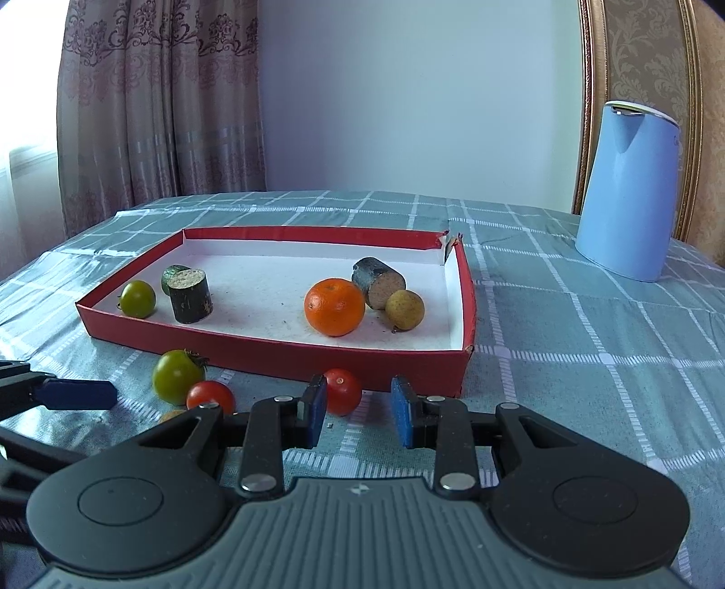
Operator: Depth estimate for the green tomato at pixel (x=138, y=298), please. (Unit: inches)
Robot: 9.7 in
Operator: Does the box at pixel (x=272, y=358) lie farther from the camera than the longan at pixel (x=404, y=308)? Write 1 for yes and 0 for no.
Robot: 0
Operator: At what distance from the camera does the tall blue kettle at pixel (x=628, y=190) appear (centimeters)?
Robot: 31.2 cm
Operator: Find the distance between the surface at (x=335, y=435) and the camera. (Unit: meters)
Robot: 0.169 m
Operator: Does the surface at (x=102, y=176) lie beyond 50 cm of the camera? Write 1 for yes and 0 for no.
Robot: 1
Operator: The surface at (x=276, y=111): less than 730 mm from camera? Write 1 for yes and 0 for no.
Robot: 0
